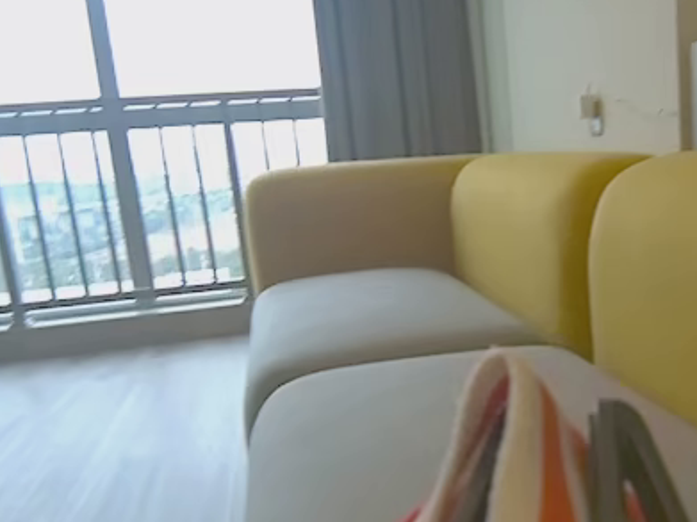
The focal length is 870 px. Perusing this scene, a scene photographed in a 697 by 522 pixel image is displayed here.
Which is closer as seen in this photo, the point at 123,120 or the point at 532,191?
the point at 532,191

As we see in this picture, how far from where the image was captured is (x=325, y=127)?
3.828 metres

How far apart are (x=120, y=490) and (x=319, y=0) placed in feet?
7.530

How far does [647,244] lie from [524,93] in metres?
1.796

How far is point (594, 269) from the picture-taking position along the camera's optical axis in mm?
1522

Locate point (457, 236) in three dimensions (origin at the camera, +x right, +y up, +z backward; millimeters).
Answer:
(334, 79, -2711)

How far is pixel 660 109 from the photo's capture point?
1896mm

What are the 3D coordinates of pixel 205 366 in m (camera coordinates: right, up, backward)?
(-0.497, -0.385, -3.334)

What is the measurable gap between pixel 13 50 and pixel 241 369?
5.510 ft

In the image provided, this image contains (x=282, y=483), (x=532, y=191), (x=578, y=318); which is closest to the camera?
(x=282, y=483)

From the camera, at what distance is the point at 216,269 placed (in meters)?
4.008

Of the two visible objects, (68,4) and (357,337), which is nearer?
(357,337)

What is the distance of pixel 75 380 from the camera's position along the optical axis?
3.343m

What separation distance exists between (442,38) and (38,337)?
2036mm

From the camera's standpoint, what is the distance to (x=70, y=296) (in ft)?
13.080

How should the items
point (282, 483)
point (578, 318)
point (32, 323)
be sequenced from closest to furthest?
point (282, 483) → point (578, 318) → point (32, 323)

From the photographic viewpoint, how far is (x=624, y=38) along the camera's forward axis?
2.072 m

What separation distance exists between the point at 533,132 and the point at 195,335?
171.2 centimetres

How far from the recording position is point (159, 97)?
12.980 feet

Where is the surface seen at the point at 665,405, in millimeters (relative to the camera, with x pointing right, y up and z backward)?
(468, -213, -1236)

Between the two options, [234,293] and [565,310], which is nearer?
[565,310]

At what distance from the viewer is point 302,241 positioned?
287.7cm

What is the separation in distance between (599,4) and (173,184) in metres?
2.239
